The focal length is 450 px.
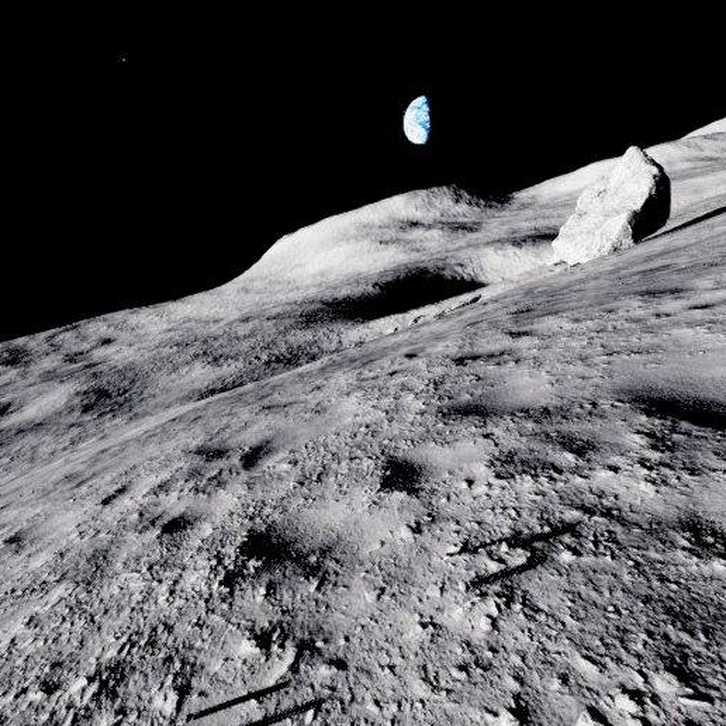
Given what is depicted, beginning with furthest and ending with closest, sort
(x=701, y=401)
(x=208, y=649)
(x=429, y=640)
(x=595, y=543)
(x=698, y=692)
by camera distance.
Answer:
(x=701, y=401) → (x=208, y=649) → (x=595, y=543) → (x=429, y=640) → (x=698, y=692)

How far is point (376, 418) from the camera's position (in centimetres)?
488

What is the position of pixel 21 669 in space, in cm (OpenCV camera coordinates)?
(-183, 165, 251)

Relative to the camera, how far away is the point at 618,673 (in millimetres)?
1372

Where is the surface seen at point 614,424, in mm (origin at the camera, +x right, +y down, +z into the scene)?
(1701, 418, 2949)

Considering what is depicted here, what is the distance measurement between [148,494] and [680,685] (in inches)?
201

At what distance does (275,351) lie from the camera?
75054 mm

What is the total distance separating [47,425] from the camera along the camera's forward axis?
6245 cm

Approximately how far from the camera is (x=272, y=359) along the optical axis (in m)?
68.9

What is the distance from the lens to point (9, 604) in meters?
3.47

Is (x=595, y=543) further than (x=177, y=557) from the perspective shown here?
No

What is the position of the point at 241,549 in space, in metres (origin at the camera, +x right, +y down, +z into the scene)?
(-0.79, 1.23, 3.00)

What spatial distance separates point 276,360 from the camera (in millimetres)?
67117

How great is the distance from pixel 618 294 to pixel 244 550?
6.85 meters

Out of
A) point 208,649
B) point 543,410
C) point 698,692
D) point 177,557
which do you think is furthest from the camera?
point 543,410

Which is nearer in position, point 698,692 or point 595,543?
point 698,692

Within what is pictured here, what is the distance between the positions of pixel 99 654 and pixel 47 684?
0.23 metres

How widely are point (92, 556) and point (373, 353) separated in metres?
11.5

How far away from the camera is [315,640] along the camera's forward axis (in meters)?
1.96

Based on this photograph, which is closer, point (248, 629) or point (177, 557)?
point (248, 629)

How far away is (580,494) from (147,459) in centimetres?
681

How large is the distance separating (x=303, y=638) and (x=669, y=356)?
367cm

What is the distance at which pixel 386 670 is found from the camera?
1688 mm
